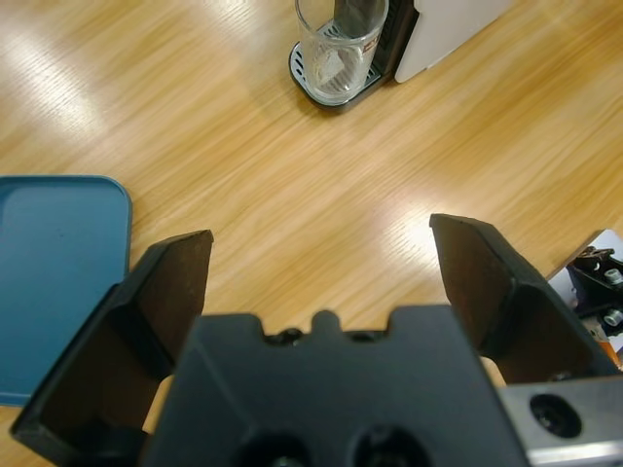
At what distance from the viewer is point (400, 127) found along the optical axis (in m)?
0.33

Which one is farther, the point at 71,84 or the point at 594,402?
the point at 71,84

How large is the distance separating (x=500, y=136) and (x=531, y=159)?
1.73 inches

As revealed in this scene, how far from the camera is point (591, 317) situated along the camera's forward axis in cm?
29.1

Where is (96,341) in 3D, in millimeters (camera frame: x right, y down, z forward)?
(-52, 21, 67)

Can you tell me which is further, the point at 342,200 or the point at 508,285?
the point at 342,200

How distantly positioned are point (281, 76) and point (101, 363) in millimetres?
344

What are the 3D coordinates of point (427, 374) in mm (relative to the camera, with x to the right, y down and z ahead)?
(18, 20, 47)

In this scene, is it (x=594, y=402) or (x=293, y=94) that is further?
(x=293, y=94)

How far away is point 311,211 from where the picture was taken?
31.6cm

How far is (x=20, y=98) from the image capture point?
1.029 feet

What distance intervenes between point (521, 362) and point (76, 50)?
488 millimetres

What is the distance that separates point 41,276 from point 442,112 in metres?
0.47

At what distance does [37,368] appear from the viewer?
29.2cm

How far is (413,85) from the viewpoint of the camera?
13.06 inches

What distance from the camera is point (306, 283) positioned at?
0.31m

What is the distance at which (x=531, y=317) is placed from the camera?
7.4 centimetres

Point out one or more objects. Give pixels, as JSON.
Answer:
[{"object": "glass", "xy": [340, 47]}]
